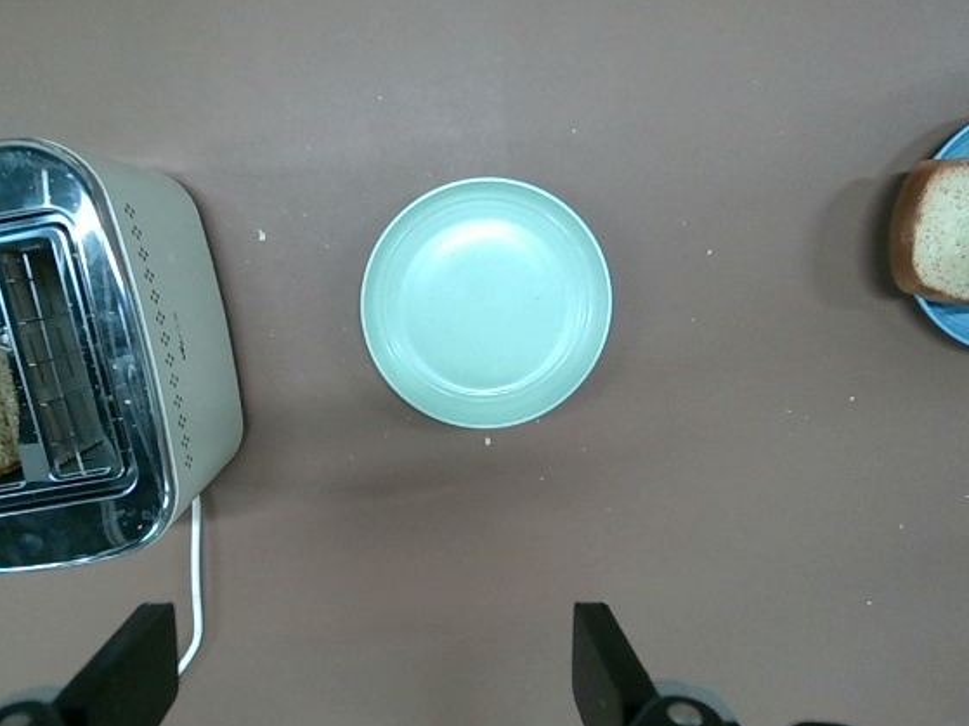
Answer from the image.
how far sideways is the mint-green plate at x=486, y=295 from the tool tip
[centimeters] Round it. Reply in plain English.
Compared with the fingertips, the mint-green plate sits off to the side by 6 centimetres to the right.

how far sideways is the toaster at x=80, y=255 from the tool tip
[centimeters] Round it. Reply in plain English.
Compared with the fingertips, the toaster sits off to the side by 18 centimetres to the left.

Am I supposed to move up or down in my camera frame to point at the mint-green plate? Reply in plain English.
To line up on the mint-green plate, the camera view shows the gripper should go up.

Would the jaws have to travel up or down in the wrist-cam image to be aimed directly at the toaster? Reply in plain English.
Pointing the TCP at the toaster means moving it in the image up.

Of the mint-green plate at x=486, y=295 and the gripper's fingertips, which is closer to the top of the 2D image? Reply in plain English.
The mint-green plate at x=486, y=295 is nearer the top of the 2D image than the gripper's fingertips.

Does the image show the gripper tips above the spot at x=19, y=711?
Yes.

